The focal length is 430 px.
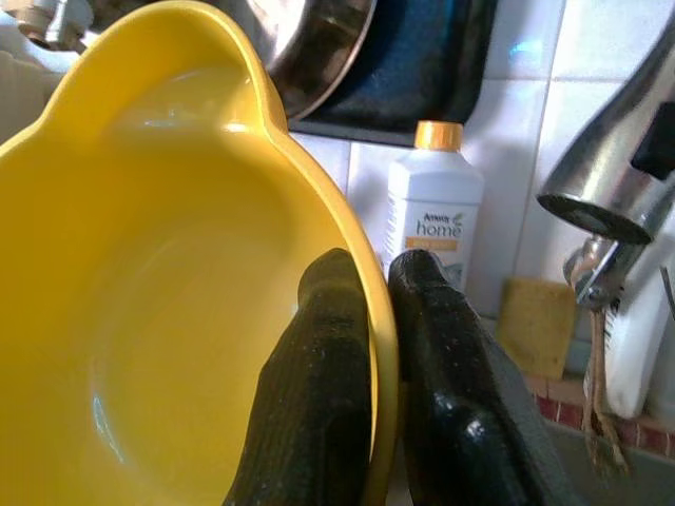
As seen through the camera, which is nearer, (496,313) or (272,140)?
(272,140)

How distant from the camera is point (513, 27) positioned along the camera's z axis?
15.18 inches

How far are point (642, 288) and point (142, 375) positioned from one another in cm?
35.0

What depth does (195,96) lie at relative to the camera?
12.7 centimetres

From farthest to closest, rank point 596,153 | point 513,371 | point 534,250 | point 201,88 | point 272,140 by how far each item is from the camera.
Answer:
1. point 534,250
2. point 596,153
3. point 201,88
4. point 272,140
5. point 513,371

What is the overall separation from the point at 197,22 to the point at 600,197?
0.169 meters

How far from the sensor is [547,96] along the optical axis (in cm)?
38.4

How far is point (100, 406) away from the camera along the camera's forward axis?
0.471 feet

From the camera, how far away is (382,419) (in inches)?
2.56

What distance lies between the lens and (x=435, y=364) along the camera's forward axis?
0.060m

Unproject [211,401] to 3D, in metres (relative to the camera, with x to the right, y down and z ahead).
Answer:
(-0.039, 0.048, 0.133)

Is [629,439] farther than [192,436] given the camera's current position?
Yes

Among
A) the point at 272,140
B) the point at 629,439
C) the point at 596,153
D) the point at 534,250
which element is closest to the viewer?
the point at 272,140

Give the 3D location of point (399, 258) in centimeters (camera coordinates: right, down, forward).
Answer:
(1.3, 0.2, 9.1)

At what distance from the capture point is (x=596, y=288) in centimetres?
32.5

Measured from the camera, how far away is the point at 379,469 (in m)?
0.063

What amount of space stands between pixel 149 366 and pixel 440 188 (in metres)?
0.270

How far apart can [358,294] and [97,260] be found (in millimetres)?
120

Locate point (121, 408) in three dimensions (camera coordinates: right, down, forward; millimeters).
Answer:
(-72, 53, 142)

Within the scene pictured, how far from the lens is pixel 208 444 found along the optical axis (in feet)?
0.429

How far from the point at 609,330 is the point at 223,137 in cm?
35.2

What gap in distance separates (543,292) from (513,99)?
18.0 centimetres

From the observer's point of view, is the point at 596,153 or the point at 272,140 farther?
the point at 596,153
